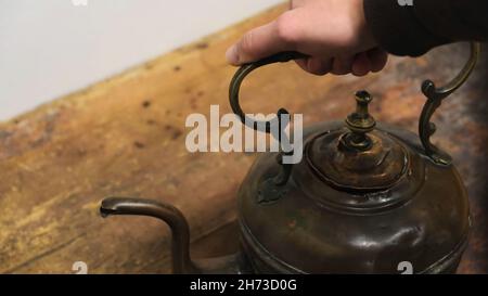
Operator: How far does the domed lid near <358, 153> sit from the kettle handle near <265, 124>, in mm?
Robot: 90 mm
Operator: Please report the distance between the lens and the curved spout near <162, 215>. [mm]
Robot: 836 mm
Operator: Please work out how wide the tarnished metal kettle near <341, 200> is. [mm]
Robot: 206 mm
Operator: width of the domed lid near <358, 153>, in mm?
Robot: 93 mm
Operator: What is the longest measurement of the tarnished metal kettle near <341, 200>, in mm?
Robot: 326 mm
Operator: For this image, determine the depth of the tarnished metal kettle near <341, 200>. [mm]
Robot: 844 mm
